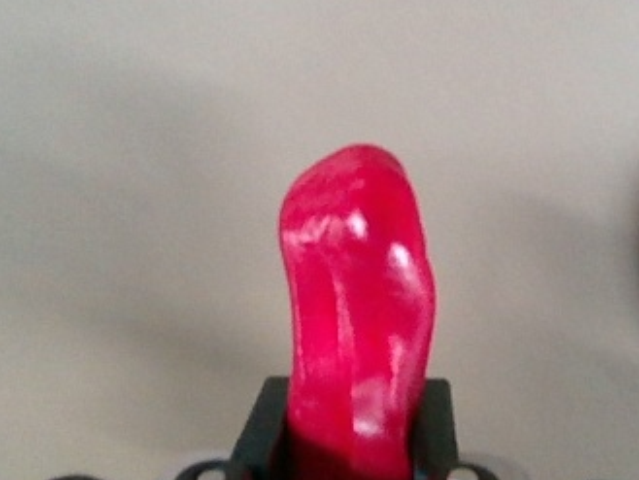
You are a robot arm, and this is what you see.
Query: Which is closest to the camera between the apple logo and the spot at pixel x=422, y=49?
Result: Apple logo not found
